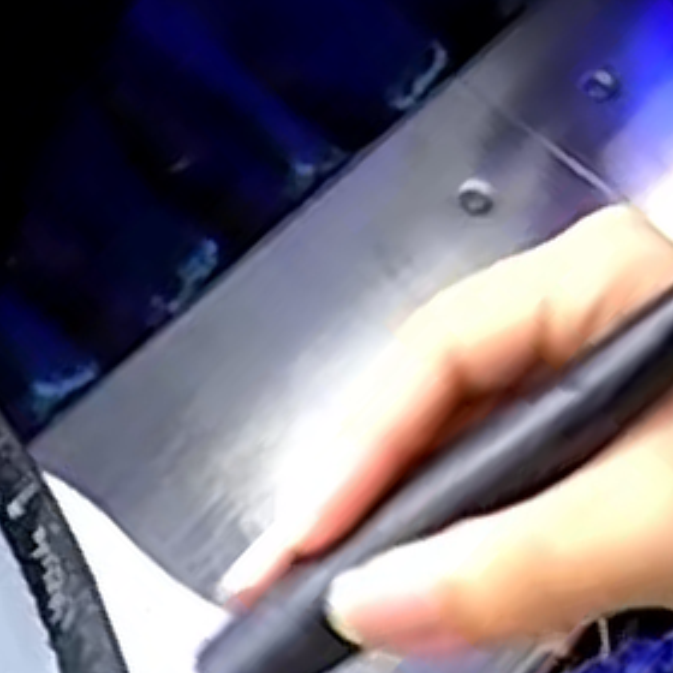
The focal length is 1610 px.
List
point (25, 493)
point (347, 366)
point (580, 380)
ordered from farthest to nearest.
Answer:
point (347, 366) → point (25, 493) → point (580, 380)

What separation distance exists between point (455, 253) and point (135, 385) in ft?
0.57

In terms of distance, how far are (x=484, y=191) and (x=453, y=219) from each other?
26 millimetres

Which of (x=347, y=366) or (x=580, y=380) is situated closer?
(x=580, y=380)

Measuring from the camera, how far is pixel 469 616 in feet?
0.80

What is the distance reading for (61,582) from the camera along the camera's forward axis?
341 mm

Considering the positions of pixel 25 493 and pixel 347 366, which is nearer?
pixel 25 493

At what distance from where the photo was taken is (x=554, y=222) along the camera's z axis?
83.9 cm

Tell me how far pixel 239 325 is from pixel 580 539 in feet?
1.83

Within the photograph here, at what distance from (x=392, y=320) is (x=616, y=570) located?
0.56m

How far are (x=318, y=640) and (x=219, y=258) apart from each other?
601 mm

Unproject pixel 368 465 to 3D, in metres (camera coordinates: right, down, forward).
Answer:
(0.005, 0.020, 0.253)

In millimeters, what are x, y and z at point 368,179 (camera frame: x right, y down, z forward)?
(17, -81, 831)

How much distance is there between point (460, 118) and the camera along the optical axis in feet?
2.83

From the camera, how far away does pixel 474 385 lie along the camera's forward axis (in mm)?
259

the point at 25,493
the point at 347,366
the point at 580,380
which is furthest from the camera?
the point at 347,366

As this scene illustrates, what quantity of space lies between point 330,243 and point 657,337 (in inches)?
22.25

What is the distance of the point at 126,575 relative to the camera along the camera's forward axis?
0.67 m

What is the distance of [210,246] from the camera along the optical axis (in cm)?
84.4

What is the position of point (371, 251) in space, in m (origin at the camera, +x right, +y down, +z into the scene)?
(0.018, -0.043, 0.813)

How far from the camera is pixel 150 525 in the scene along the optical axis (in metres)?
0.75

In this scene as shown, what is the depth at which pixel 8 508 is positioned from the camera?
1.128 ft
